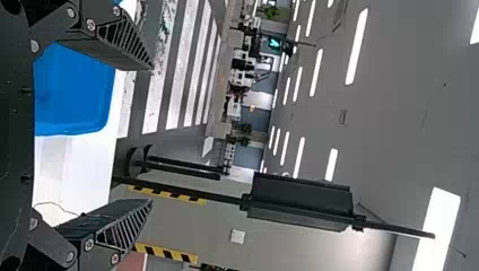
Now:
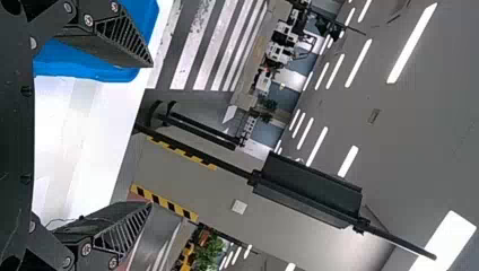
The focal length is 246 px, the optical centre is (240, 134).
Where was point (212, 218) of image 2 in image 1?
[214, 254]
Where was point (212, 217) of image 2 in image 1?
[213, 253]
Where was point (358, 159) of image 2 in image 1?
[340, 161]
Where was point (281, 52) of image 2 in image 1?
[244, 76]
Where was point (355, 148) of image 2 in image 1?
[334, 151]
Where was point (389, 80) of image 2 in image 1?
[347, 82]
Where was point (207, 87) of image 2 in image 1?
[179, 124]
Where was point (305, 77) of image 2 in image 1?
[272, 95]
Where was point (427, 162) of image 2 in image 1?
[401, 147]
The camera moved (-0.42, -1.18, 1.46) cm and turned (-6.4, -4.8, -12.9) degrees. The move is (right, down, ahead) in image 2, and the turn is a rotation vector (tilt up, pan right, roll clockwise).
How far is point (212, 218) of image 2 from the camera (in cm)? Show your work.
Match in image 1: (214, 254)
Lens distortion: small
With the camera's turn undone = (214, 254) rotated by (6.4, 4.8, 12.9) degrees = (214, 215)
Shift in y = 215 − 218 = -3 px, too small to triangulate
Depth ≈ 244.0 cm
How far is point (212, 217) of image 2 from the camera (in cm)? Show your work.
Match in image 1: (213, 253)
Lens distortion: small
With the camera's turn undone = (213, 253) rotated by (6.4, 4.8, 12.9) degrees = (213, 214)
Shift in y = 214 − 217 = -3 px, too small to triangulate
Depth ≈ 243.8 cm
